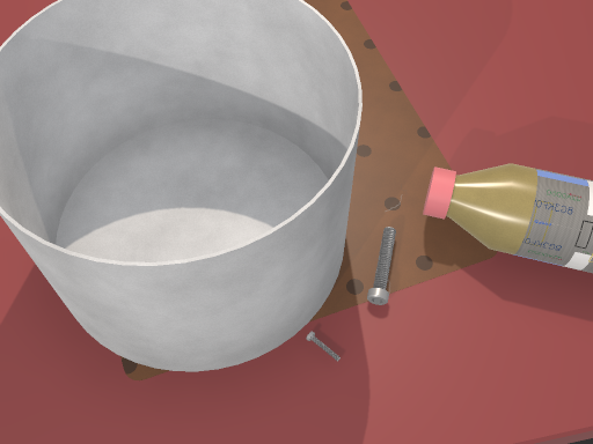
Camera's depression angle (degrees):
58
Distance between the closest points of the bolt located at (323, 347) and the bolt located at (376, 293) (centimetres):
3.7
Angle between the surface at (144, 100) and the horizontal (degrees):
90
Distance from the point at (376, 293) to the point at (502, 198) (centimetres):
8.9
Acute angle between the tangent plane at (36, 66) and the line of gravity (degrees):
0
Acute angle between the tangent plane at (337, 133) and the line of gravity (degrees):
0
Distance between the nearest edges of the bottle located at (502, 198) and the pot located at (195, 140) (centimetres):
4.6
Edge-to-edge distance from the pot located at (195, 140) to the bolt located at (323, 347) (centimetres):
0.6
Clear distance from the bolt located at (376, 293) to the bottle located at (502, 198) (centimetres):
1.9
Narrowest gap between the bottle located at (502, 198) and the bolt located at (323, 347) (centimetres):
9.8
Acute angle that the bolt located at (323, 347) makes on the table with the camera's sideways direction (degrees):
41
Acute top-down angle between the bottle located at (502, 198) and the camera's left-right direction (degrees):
16
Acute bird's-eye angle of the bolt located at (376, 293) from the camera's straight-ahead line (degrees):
13
